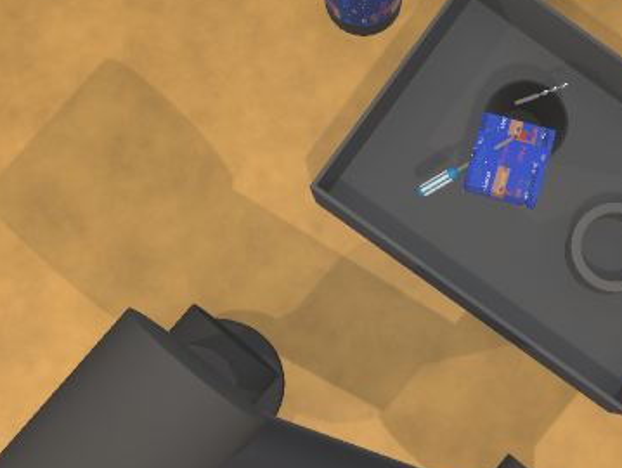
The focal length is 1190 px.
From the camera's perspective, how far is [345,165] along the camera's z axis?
131.8cm

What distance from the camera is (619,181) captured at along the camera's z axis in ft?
4.324

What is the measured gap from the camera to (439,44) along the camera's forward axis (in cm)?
134.9

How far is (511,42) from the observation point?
1.344 m

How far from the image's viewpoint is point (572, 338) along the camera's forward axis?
4.270 feet

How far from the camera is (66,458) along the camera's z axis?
67.0 centimetres

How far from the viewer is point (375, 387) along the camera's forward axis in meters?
1.312
